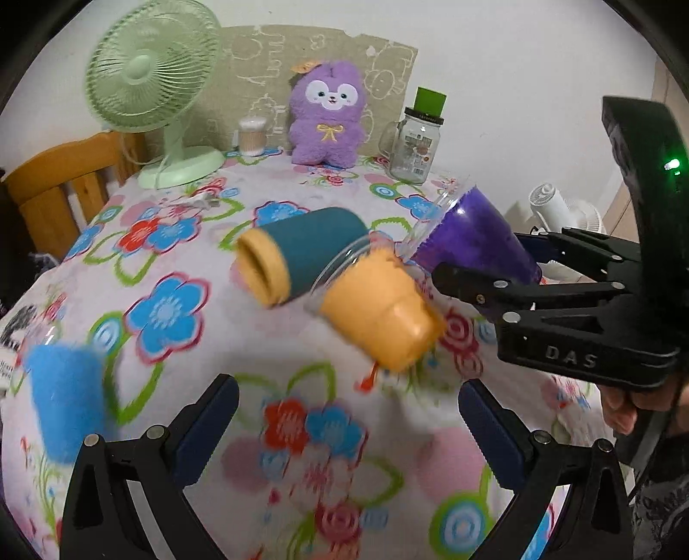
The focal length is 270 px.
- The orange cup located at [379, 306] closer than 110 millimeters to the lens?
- No
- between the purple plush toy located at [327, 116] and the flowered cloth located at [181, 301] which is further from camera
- The purple plush toy
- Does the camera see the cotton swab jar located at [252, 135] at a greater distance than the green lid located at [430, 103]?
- Yes
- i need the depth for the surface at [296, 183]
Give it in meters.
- Roughly 0.378 meters
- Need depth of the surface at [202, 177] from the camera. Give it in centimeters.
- Roughly 36.5 centimeters
